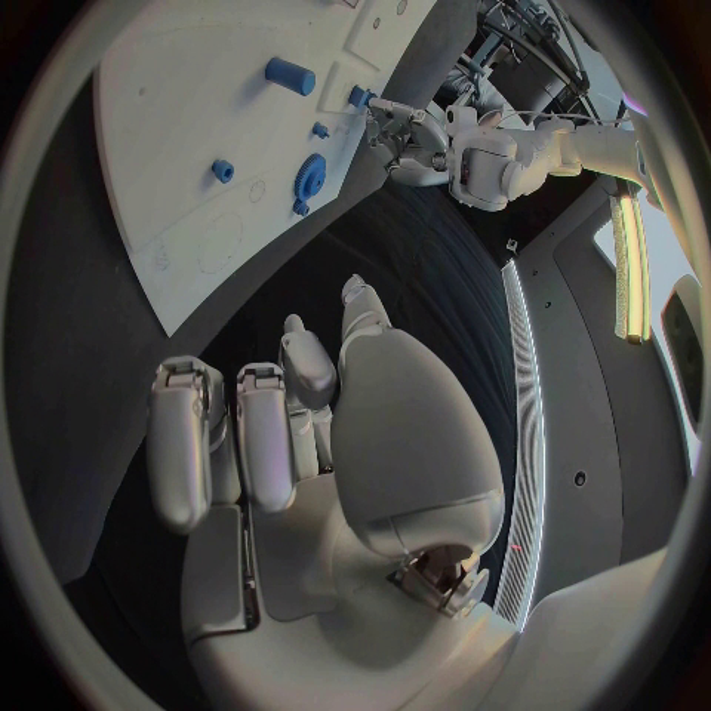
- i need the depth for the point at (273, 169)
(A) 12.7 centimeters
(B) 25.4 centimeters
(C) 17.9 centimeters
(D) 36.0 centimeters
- (C) 17.9 centimeters
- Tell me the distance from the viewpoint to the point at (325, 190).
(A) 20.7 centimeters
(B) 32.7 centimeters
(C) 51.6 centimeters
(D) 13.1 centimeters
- (B) 32.7 centimeters
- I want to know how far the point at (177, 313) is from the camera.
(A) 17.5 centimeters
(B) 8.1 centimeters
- (A) 17.5 centimeters
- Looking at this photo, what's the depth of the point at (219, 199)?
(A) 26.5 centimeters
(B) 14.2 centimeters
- (B) 14.2 centimeters
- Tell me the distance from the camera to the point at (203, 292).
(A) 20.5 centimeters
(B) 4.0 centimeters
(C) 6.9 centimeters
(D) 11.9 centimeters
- (A) 20.5 centimeters
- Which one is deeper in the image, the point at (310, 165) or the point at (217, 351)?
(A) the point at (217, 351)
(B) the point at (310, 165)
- (A) the point at (217, 351)
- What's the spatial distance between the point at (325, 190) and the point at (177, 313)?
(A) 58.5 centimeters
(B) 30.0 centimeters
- (B) 30.0 centimeters
